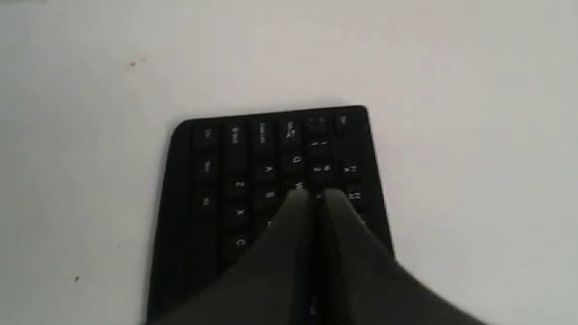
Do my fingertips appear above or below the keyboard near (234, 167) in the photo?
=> Below.
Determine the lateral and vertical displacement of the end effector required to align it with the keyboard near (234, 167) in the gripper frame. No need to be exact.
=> Left by 5 cm, down by 7 cm.
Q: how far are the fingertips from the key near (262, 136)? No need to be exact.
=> Roughly 21 cm.
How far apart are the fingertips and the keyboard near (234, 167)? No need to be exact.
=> Roughly 20 cm.
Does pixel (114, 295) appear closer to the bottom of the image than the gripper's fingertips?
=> Yes.
